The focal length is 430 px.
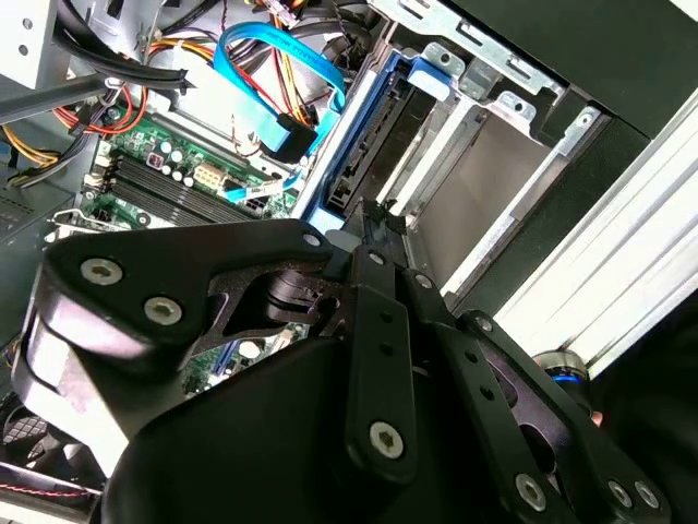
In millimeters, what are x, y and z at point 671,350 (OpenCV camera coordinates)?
(323, 91, 425)

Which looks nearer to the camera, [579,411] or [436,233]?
[579,411]

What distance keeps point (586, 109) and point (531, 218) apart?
46mm

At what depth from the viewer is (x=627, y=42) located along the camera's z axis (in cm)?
14.7

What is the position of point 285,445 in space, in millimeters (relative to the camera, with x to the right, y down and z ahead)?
(-9, 28, 64)

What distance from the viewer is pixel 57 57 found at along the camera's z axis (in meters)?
0.229

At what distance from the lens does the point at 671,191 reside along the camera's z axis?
1.150 feet

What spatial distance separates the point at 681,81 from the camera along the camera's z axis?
15.2 centimetres

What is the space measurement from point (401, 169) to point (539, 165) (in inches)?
2.27

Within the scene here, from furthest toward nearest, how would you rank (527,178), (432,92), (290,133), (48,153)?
(48,153) → (527,178) → (432,92) → (290,133)

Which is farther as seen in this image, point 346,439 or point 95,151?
point 95,151

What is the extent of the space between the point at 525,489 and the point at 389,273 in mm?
66

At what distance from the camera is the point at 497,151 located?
0.872 feet

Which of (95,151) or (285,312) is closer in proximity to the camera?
(285,312)

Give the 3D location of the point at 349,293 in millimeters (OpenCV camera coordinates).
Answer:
(1, 8, 100)

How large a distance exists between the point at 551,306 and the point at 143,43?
39.1 cm

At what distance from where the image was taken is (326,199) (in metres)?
0.198

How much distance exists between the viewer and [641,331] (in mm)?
422

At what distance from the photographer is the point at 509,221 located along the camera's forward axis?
186mm

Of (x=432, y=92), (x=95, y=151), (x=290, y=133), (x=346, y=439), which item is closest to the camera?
(x=346, y=439)

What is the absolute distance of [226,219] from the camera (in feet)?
1.135

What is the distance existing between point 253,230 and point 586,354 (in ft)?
1.434
